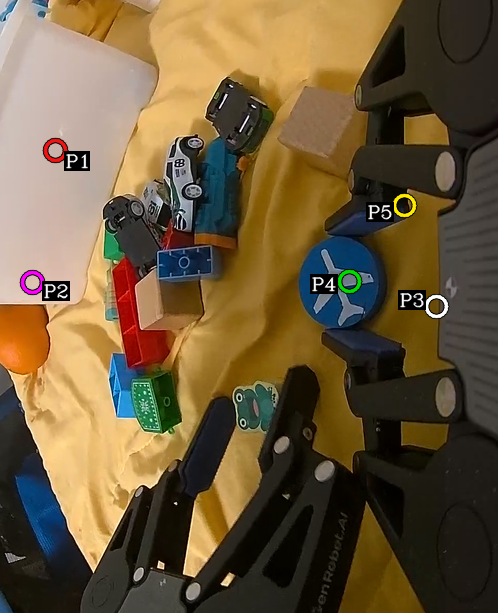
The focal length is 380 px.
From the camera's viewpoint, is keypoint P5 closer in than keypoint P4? Yes.
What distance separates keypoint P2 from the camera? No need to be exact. Maybe 301 mm.
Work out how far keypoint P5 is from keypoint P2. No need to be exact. Estimated: 312 mm.
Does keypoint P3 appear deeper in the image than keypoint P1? No.
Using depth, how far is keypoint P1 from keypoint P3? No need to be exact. Close to 278 mm.
